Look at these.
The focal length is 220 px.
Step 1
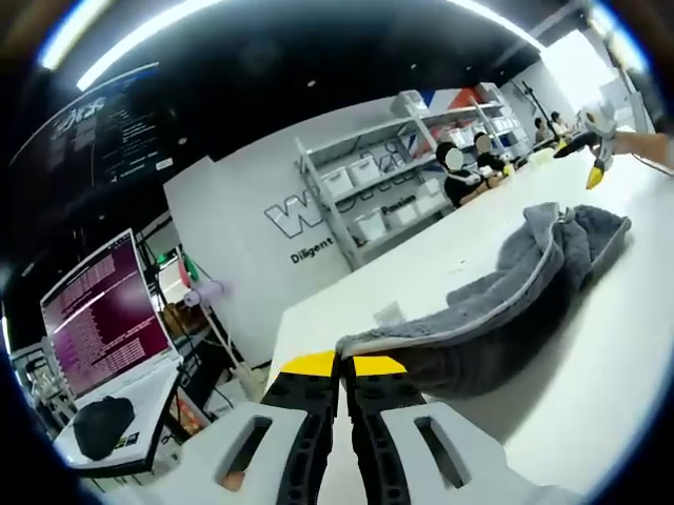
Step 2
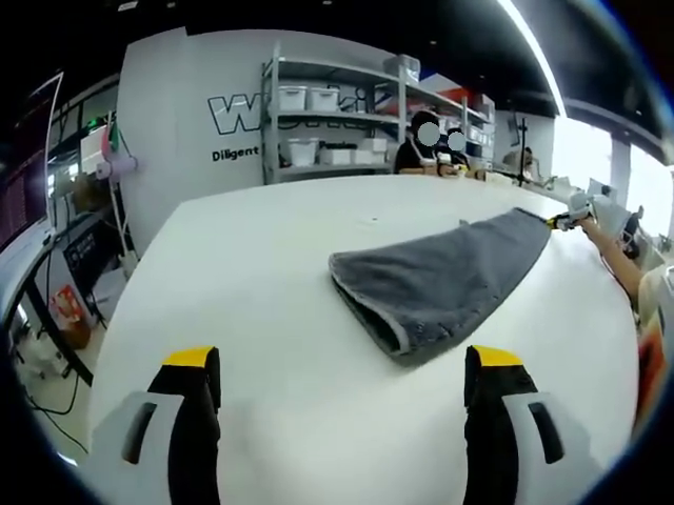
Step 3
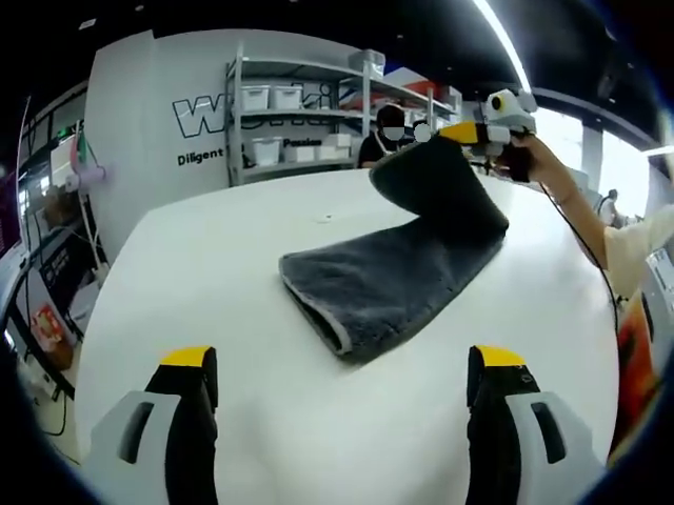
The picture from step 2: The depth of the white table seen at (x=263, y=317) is twenty-one centimetres.
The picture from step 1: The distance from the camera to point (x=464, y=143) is two hundred fifty-six centimetres.
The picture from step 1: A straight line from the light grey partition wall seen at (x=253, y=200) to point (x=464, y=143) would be two hundred ninety-nine centimetres long.
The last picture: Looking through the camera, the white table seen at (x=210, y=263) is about thirty centimetres away.
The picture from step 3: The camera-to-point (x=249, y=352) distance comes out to seventeen centimetres.
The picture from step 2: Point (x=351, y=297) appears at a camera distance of twenty-three centimetres.
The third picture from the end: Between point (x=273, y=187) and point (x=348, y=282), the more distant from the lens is point (x=273, y=187).
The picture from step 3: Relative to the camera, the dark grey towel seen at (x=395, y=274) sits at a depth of twenty-six centimetres.
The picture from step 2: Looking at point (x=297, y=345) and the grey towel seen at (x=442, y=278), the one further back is the grey towel seen at (x=442, y=278).
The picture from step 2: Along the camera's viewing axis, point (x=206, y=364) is eight centimetres out.
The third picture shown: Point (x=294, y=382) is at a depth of fifteen centimetres.
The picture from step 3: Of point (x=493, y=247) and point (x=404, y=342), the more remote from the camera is point (x=493, y=247).
